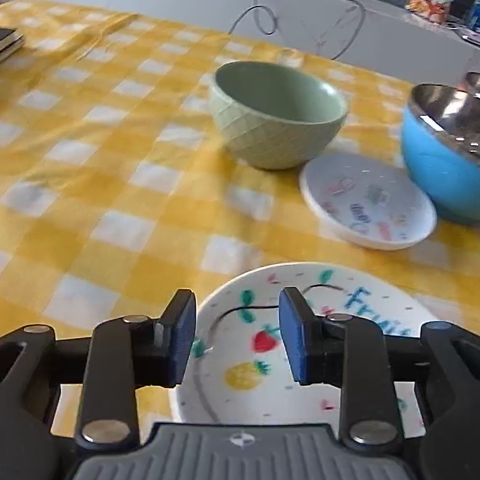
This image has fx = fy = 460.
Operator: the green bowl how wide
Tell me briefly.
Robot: For the green bowl, the width is 8.6 cm.
